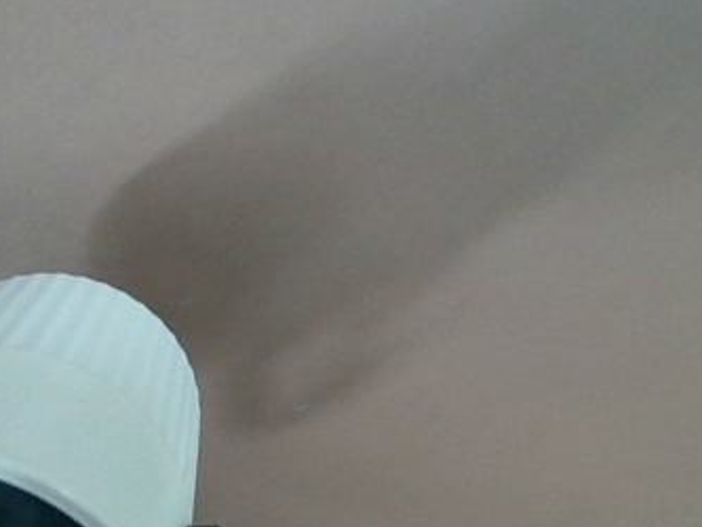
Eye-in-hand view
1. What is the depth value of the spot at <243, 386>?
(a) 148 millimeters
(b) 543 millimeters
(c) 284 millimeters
c
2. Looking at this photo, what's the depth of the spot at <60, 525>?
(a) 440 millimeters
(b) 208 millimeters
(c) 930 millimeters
b
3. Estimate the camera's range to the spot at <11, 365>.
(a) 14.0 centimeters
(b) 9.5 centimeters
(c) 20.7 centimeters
a
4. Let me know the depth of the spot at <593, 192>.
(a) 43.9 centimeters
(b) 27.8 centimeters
b
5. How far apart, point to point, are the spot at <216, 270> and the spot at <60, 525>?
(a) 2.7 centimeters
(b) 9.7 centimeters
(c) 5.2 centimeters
b
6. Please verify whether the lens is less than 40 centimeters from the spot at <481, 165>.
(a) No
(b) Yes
b
